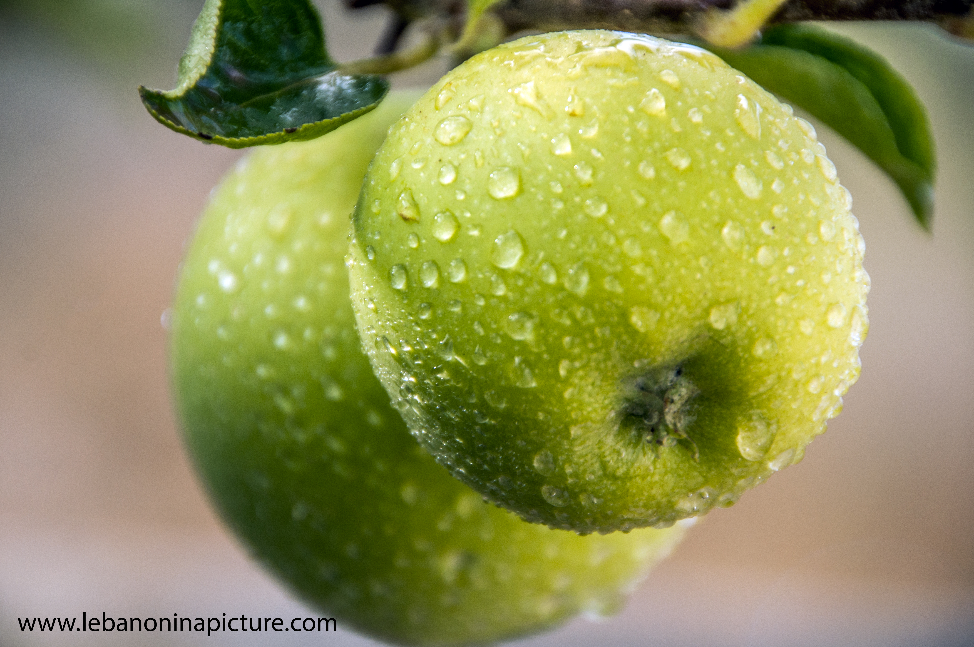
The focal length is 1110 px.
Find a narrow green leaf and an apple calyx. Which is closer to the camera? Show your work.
Narrow green leaf: pixel (850, 100), depth ~ 19.3 cm
Apple calyx: pixel (661, 408), depth ~ 14.6 cm
Depths: 14.6 < 19.3
Answer: apple calyx
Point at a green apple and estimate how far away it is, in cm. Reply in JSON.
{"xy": [607, 281], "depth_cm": 13.2}
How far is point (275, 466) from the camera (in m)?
0.193
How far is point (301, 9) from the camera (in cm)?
17.3
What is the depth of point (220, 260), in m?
0.200
